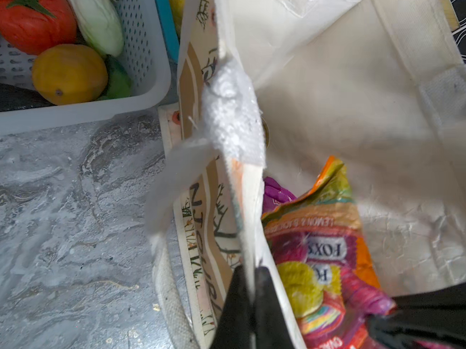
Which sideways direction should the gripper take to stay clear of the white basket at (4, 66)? right
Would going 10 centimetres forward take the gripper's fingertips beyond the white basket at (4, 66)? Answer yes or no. no
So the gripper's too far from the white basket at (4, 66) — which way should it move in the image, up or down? up
